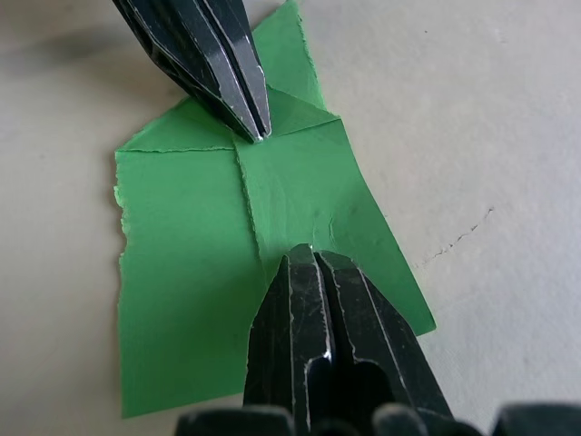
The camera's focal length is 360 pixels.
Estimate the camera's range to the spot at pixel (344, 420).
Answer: About 5.9 cm
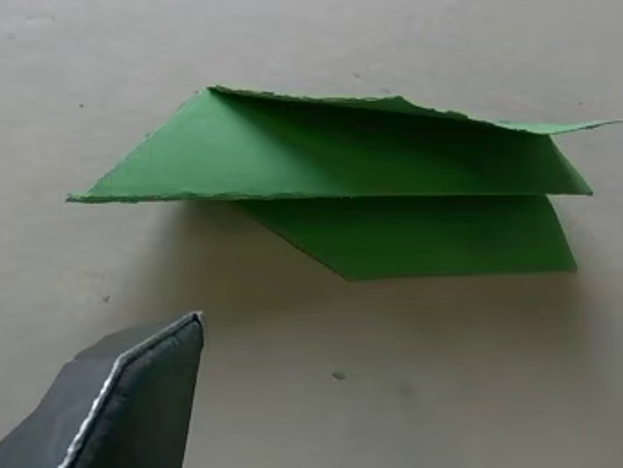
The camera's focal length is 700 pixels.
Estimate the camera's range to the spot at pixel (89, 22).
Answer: About 22.0 cm
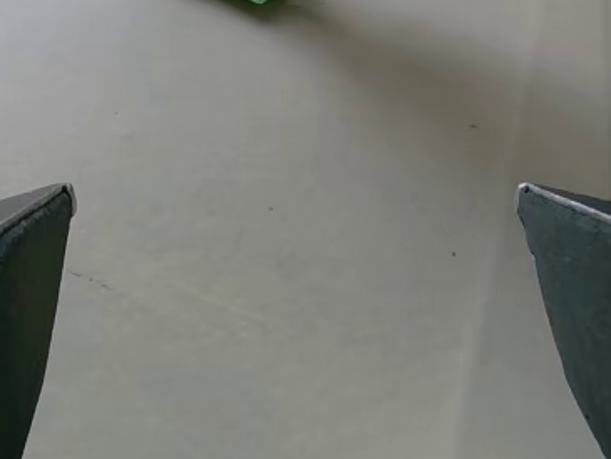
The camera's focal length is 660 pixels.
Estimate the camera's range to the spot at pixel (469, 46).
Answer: About 38.6 cm
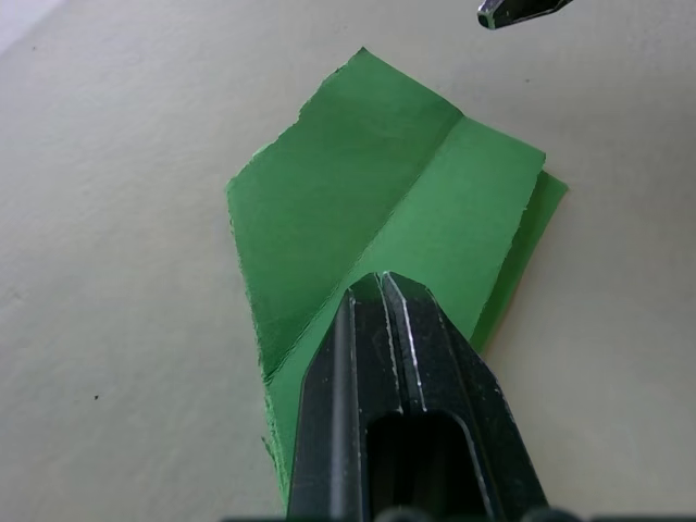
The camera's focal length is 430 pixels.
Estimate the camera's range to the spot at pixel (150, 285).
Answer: About 11.2 cm
